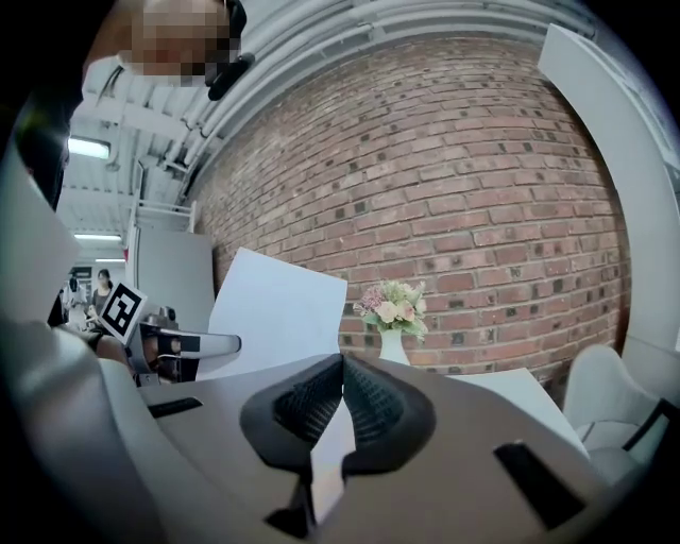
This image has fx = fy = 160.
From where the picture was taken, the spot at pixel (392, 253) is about 51.4 centimetres away.
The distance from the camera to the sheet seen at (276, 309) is 22.3 centimetres.
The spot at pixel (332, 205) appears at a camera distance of 61.1 centimetres.
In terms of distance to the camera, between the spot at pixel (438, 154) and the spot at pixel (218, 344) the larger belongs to the spot at pixel (438, 154).
